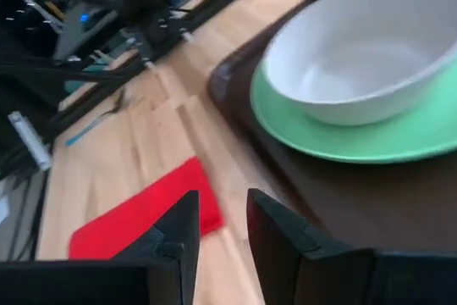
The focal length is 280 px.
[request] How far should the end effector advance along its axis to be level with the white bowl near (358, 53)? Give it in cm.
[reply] 24.3 cm
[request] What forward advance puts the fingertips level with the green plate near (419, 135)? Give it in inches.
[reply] 5.2 in
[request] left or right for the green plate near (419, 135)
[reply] right
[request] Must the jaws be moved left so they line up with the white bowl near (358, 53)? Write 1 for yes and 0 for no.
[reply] 0
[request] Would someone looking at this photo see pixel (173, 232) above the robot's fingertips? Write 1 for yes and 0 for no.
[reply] 0
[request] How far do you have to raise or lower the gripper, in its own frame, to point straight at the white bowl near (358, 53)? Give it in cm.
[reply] up 5.2 cm
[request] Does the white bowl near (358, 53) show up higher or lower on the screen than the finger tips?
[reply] higher
